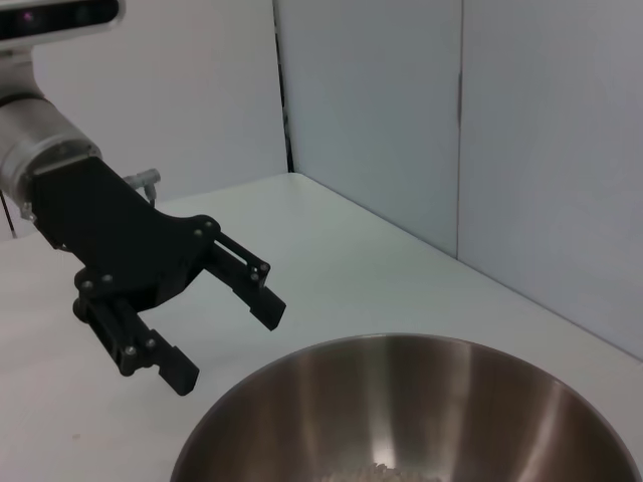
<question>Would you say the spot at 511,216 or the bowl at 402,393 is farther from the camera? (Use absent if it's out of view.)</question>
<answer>the spot at 511,216</answer>
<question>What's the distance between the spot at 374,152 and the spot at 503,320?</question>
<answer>28.4 centimeters</answer>
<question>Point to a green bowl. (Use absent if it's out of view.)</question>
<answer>absent</answer>
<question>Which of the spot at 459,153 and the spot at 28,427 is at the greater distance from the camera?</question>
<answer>the spot at 459,153</answer>
